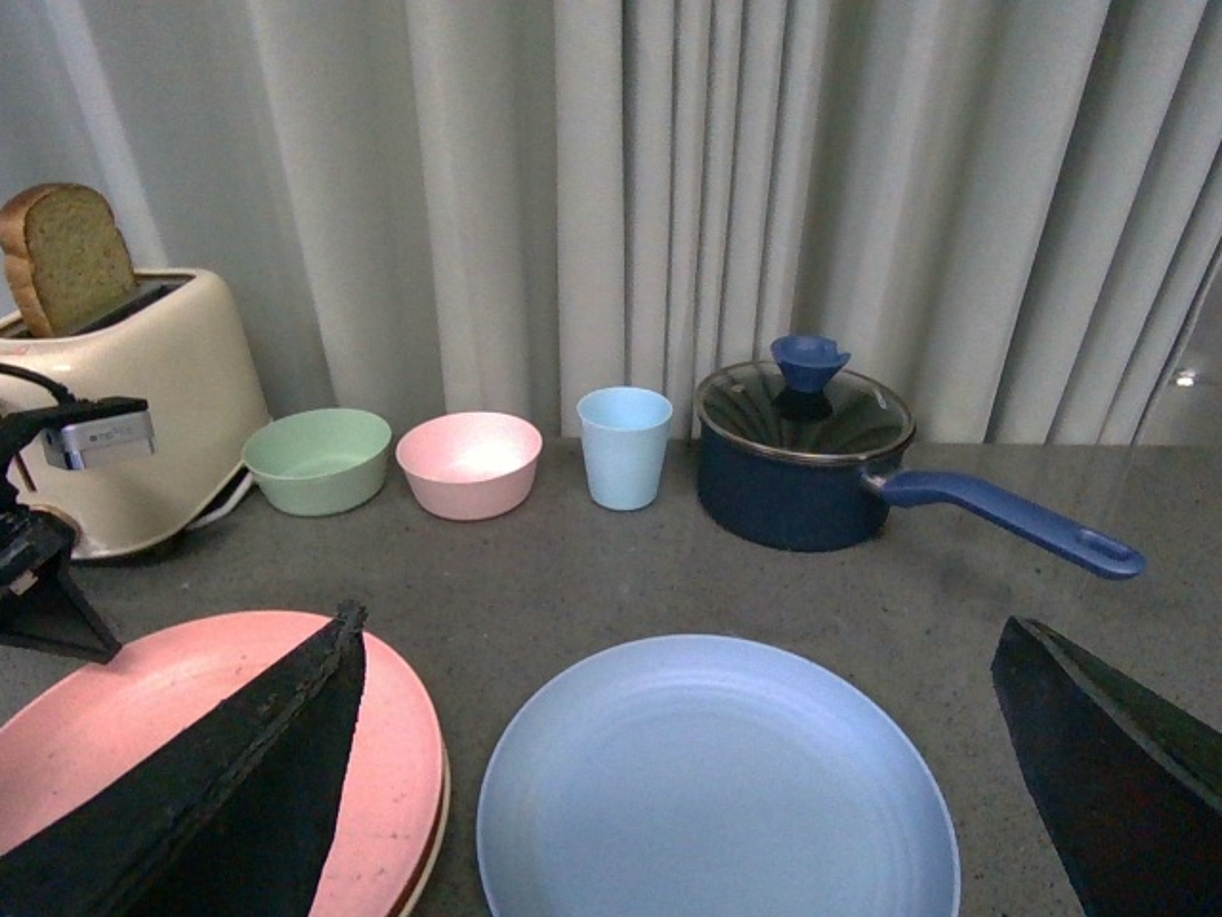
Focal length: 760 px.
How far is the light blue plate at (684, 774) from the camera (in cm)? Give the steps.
Real size: about 22.0 cm
Edges: (485, 775), (930, 775)
Size in pixels = 930 - 485 = 445 px
Depth = focal length * real size / size in pixels = 760 * 22.0 / 445 = 37.6 cm
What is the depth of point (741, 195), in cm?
59.8
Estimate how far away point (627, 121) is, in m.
0.573
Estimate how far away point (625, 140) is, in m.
0.583
